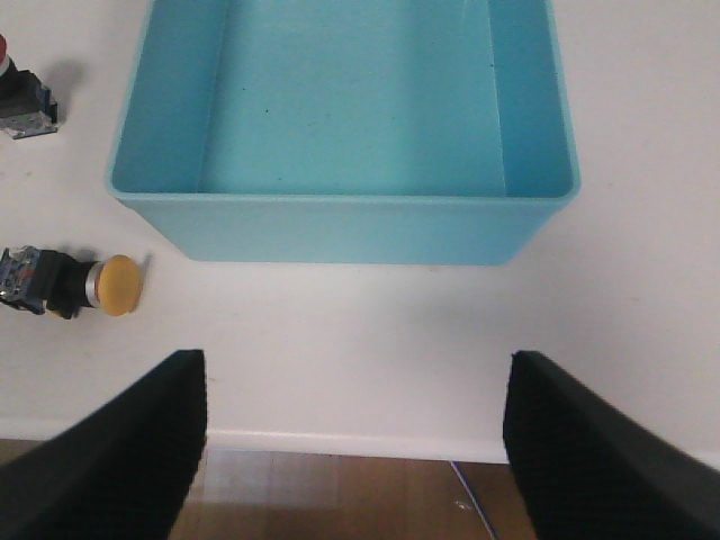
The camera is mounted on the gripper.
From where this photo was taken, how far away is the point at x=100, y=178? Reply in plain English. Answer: Measured from the camera, the point at x=100, y=178 is 41.1 cm away.
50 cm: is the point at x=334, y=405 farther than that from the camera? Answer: No.
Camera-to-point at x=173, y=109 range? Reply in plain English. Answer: From the lens, the point at x=173, y=109 is about 37.0 cm away.
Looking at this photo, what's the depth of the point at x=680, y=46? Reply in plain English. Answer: The depth of the point at x=680, y=46 is 44.4 cm.
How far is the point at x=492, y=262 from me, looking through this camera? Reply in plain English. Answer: The camera's distance to the point at x=492, y=262 comes out to 37.1 cm.
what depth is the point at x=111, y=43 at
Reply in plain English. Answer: The point at x=111, y=43 lies at roughly 45.8 cm from the camera.
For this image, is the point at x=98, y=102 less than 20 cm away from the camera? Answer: No.
